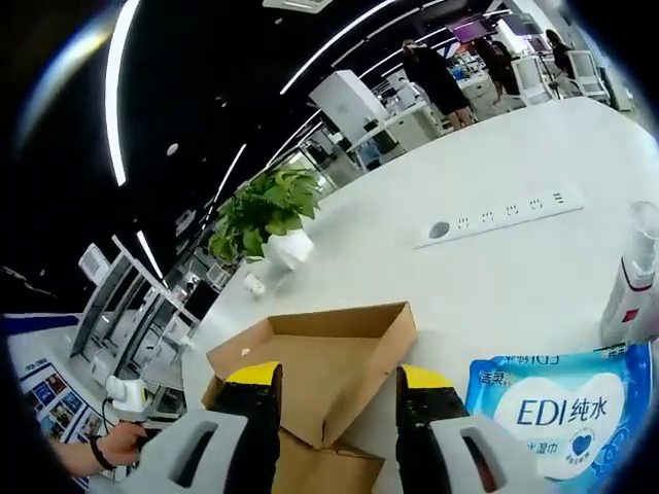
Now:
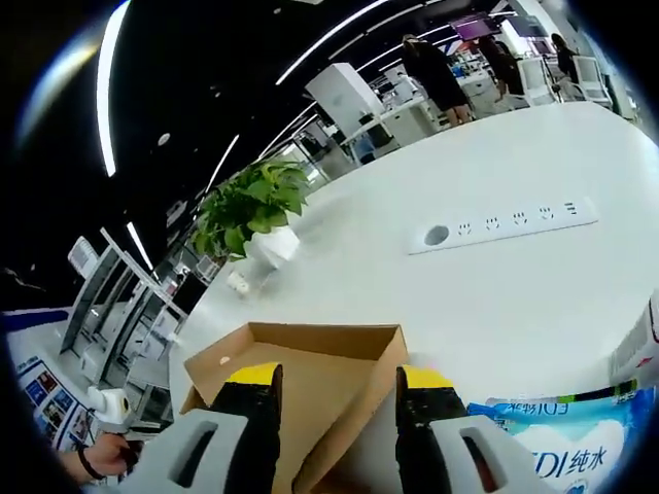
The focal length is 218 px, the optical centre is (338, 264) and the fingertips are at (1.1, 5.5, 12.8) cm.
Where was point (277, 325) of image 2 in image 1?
[297, 316]
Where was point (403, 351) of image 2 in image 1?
[411, 327]
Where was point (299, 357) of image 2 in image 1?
[312, 344]
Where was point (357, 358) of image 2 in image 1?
[366, 337]
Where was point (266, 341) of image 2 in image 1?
[284, 332]
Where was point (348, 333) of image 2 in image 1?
[360, 315]
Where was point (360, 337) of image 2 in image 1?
[371, 316]
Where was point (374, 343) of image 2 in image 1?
[382, 320]
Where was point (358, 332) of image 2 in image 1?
[369, 312]
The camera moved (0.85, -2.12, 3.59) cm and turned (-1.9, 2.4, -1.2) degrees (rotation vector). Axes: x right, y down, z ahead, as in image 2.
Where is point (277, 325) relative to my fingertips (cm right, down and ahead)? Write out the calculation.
Match in image 1: (297, 316)
Lens distortion: too large to triangulate
Depth ~ 29.4 cm
Right of the camera ~ -8.7 cm
Down from the camera ~ 8.7 cm
Offset = (right, down, depth) - fingertips = (-8.7, 8.7, 29.4) - (1.1, 5.5, 12.8) = (-9.8, 3.2, 16.6) cm
Is that point where the fingertips would close? no
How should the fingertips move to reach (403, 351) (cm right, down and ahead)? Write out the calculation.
Match in image 1: (411, 327)
Lens distortion: too large to triangulate
Depth ~ 17.3 cm
Right of the camera ~ 5.6 cm
Down from the camera ~ 7.6 cm
Offset = (right, down, depth) - fingertips = (5.6, 7.6, 17.3) - (1.1, 5.5, 12.8) = (4.5, 2.1, 4.5) cm
Is that point where the fingertips would close? no
